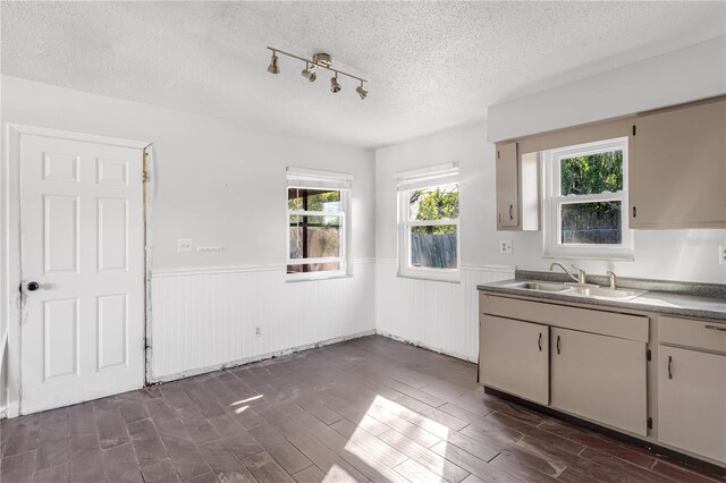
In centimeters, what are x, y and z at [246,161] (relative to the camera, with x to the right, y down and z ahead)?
(-122, -84, 398)

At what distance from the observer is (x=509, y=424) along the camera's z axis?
2662 millimetres

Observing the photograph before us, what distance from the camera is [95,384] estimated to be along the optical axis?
3.12m

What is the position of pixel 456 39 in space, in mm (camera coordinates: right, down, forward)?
(553, -1197, 2246)

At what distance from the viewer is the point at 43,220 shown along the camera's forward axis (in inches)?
114

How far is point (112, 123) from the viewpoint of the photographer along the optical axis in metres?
3.20

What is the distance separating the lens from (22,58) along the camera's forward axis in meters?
2.49

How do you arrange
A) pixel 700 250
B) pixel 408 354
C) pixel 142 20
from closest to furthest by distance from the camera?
1. pixel 142 20
2. pixel 700 250
3. pixel 408 354

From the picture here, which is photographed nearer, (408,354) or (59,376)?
(59,376)

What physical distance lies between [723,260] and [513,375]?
1.58 metres

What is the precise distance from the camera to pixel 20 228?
282 centimetres

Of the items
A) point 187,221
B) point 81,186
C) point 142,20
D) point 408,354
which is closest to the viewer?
point 142,20

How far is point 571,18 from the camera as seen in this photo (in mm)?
2053

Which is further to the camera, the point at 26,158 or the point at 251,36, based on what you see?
the point at 26,158

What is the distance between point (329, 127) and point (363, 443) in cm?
301

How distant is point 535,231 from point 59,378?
13.6 feet

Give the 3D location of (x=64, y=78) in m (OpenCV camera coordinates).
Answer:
(-2.21, -1.20, 2.80)

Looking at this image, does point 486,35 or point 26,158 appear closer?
point 486,35

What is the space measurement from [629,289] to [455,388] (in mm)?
1571

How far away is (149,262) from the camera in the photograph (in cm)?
339

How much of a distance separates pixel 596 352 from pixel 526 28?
2.07 metres

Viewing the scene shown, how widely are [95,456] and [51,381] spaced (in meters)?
1.03

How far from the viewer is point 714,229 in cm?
248
